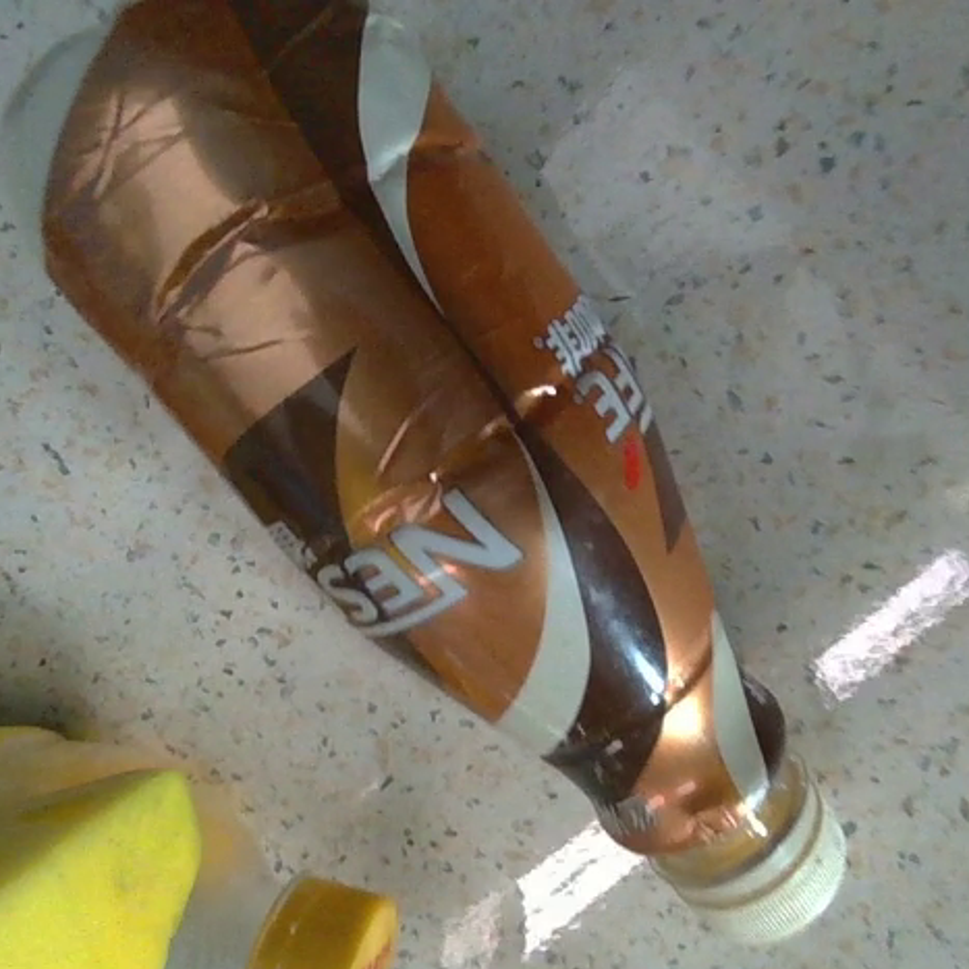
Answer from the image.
Input: If you set aside whichever of the crumpled brown bottle at (395, 416) and the yellow-capped bottle at (322, 934) is farther from the camera, is the yellow-capped bottle at (322, 934) what remains?
Output: no
Input: With y measured upward from the image's bottom edge, which of the crumpled brown bottle at (395, 416) or the yellow-capped bottle at (322, 934) comes first when sorting by y ascending?
Output: the yellow-capped bottle
Input: For someone behind the camera facing the same way, is the yellow-capped bottle at (322, 934) on their left-hand side?
Output: yes
